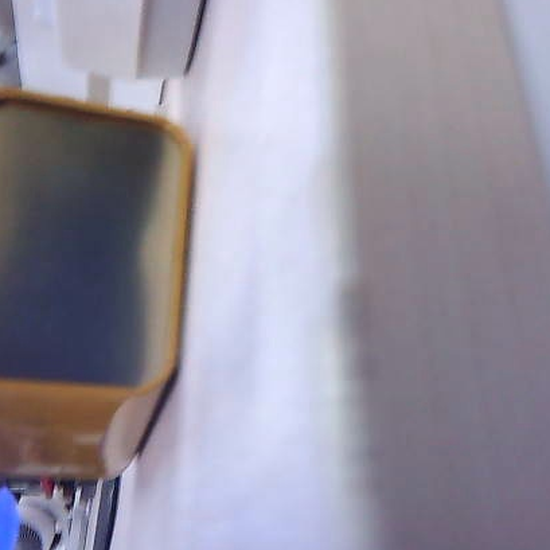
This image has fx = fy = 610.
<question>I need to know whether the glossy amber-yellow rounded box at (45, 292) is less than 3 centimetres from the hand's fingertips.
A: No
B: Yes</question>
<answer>A: No</answer>
